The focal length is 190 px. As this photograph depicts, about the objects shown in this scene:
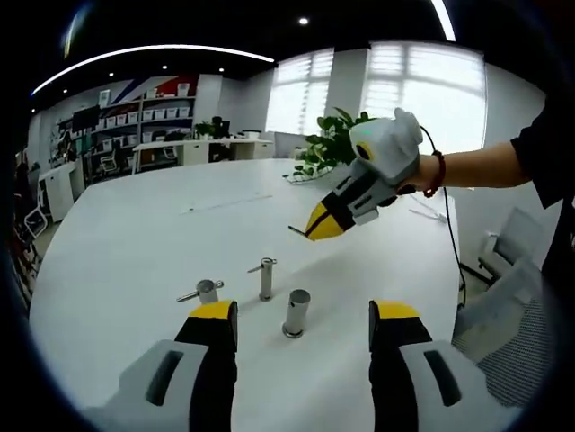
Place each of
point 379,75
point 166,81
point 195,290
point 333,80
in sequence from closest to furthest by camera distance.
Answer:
point 195,290, point 379,75, point 333,80, point 166,81

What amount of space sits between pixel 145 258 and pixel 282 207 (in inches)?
14.44

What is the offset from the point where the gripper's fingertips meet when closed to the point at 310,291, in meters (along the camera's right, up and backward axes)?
(0.013, -0.046, -0.145)

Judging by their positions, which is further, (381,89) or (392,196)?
(381,89)

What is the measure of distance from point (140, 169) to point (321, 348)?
481.4 cm

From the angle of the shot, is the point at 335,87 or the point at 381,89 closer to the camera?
the point at 381,89

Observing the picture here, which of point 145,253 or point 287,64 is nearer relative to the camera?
point 145,253

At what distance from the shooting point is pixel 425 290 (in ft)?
0.901

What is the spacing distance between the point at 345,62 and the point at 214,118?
274.3 cm

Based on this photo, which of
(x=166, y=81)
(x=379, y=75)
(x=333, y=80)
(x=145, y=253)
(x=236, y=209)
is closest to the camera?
(x=145, y=253)

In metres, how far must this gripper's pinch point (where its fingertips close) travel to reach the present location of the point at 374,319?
0.049

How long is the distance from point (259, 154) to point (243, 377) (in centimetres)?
339.5

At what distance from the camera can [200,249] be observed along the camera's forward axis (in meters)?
0.302

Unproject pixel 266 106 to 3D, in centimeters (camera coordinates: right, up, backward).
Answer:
(-78.8, 268.1, -396.1)

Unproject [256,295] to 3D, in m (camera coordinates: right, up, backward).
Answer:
(-0.058, -0.103, -0.237)

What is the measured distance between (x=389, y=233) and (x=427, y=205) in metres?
0.564

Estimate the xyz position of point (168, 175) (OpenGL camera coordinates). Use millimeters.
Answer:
(-590, 196, -696)

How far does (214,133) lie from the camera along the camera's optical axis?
306.6 cm

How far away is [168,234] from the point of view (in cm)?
32.0

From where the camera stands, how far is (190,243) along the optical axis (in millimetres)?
311

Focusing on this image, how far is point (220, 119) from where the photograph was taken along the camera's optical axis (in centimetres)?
325.0

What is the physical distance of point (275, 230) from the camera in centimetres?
40.0

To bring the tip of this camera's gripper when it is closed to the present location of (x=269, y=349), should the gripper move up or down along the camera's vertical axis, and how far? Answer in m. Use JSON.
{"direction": "down", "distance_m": 0.082}

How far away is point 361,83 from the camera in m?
2.129

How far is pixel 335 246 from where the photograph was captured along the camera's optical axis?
37.9 cm

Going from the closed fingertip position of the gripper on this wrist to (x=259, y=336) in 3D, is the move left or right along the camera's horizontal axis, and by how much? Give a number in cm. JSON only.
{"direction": "left", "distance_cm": 4.9}

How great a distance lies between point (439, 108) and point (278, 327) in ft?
8.501
